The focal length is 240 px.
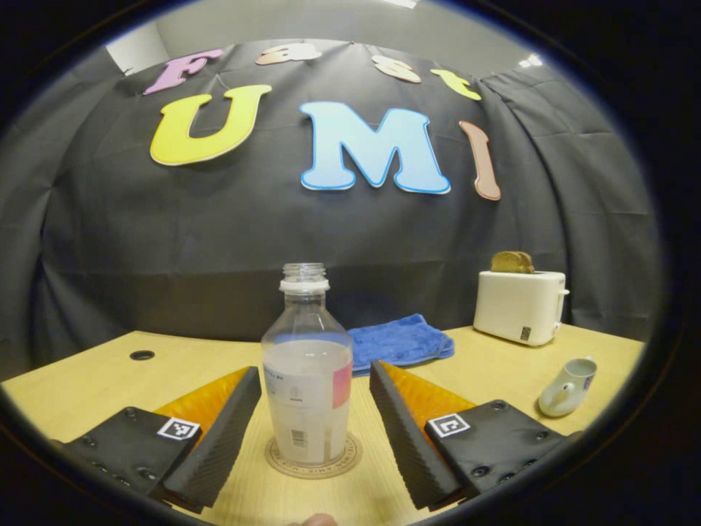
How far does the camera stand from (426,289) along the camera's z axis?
546mm

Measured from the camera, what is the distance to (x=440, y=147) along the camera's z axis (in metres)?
0.563

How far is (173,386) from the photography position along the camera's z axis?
0.238 m

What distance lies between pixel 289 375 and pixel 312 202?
1.411 feet

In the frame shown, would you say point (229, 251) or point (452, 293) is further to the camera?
point (452, 293)

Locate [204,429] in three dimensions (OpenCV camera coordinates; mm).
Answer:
(-54, 77, 56)

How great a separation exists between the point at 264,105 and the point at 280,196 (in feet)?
1.062

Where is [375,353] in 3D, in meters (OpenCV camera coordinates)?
(0.050, 0.180, 0.382)

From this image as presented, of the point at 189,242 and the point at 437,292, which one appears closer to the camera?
the point at 189,242

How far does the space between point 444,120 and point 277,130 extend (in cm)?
52.5

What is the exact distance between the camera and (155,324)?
412mm

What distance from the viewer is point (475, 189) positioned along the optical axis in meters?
0.586

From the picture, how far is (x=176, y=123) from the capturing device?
0.398m

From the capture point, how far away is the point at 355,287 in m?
0.504

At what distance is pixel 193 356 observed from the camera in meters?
0.354

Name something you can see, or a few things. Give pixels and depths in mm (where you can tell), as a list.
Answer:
- round coaster (314, 472)
- white toaster (519, 306)
- teapot (566, 388)
- water bottle (309, 379)
- pale wooden worktop (82, 383)
- folded blue towel (399, 341): 423 mm

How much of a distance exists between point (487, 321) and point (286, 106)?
2.604ft
